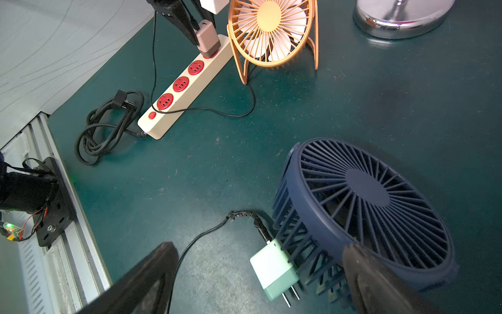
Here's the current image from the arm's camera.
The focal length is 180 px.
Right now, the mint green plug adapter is 0.128 m from the gripper tips.
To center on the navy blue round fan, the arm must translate right.
